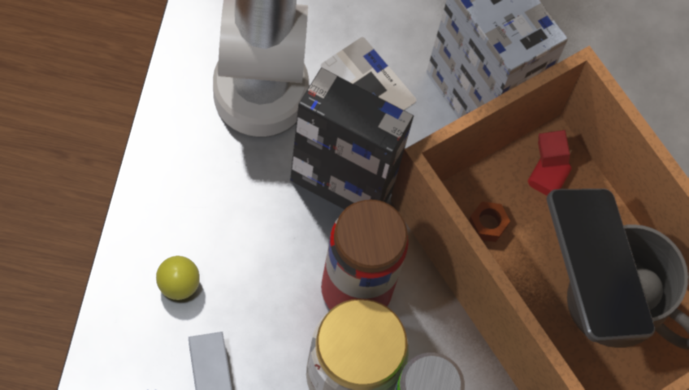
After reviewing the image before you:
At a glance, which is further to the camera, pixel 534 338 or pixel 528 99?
pixel 528 99

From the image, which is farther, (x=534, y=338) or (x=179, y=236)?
(x=179, y=236)

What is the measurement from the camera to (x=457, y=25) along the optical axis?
1.345 meters

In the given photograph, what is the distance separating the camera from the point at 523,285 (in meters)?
1.396

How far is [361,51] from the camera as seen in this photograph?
147.5cm

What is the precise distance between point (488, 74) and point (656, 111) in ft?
0.739

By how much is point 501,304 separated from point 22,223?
4.050 ft

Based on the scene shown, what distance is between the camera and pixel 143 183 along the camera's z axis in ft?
4.622

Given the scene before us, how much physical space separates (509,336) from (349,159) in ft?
0.678

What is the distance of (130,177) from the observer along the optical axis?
55.50 inches

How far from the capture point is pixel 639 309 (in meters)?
1.295

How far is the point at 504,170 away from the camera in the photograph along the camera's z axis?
143.8cm

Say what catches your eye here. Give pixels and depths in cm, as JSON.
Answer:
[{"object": "jar", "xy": [357, 348], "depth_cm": 125.3}]

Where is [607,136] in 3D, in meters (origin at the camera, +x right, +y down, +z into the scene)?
(0.242, -0.054, 1.395)

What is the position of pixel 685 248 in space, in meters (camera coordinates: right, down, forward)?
(0.308, 0.048, 1.368)

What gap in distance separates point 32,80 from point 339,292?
1258 millimetres

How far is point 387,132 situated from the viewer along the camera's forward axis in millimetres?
1257

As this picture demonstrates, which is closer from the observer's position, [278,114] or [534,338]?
[534,338]
